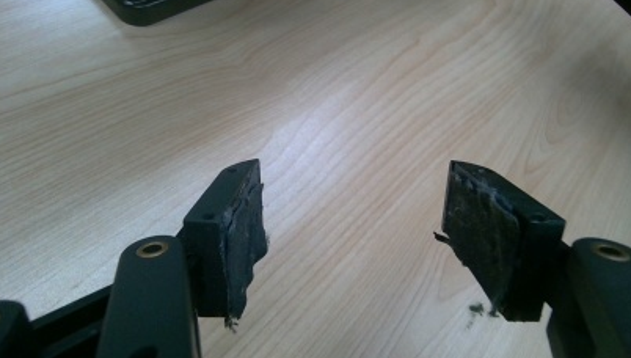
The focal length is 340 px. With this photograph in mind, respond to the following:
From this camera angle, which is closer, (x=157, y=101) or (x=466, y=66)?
(x=157, y=101)

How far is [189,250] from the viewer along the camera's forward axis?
0.072 metres

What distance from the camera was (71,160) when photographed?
0.156 meters

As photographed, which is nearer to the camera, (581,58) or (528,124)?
(528,124)

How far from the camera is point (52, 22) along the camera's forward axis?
7.11 inches

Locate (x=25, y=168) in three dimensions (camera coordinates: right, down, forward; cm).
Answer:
(-12.7, -0.4, 15.0)

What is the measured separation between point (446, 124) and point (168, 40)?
188mm

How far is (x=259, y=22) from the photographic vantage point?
225 mm

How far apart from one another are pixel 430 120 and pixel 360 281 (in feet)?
0.416

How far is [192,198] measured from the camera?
0.166 metres

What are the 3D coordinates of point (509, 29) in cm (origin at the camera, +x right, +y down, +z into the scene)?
(18.4, -14.2, 31.9)

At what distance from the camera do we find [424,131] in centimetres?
23.2

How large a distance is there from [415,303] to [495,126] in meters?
0.156

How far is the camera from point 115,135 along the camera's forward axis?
0.548ft

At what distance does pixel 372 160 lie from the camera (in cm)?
20.8

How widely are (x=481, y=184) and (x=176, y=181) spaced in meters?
0.137

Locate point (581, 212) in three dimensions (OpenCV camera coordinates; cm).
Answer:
(19.8, 2.5, 24.8)

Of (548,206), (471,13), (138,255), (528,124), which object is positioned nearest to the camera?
(138,255)

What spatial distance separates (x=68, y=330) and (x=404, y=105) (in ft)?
0.715

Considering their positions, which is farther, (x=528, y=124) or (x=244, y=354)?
(x=528, y=124)

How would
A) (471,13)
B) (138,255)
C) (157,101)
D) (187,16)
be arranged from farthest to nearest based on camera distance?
(471,13) > (187,16) > (157,101) > (138,255)

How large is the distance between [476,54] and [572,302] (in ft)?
0.891

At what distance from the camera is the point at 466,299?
191 millimetres
